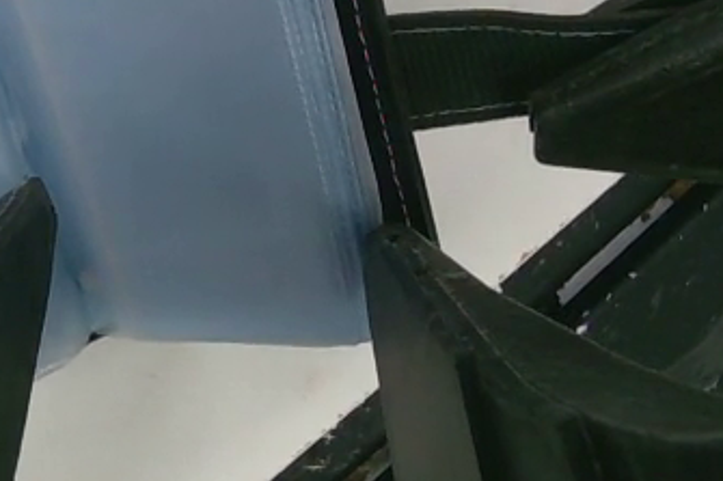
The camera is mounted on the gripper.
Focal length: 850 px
### which way to nudge the arm for the card holder at column 113, row 20, left or right
Left for the card holder at column 113, row 20.

### The black strap sits on which side of the fingers, left or right?
That's right.

### Measured only along the gripper's pointing direction, how far away from the fingertips is the card holder at column 113, row 20?
Roughly 3.0 cm ahead of the tips.

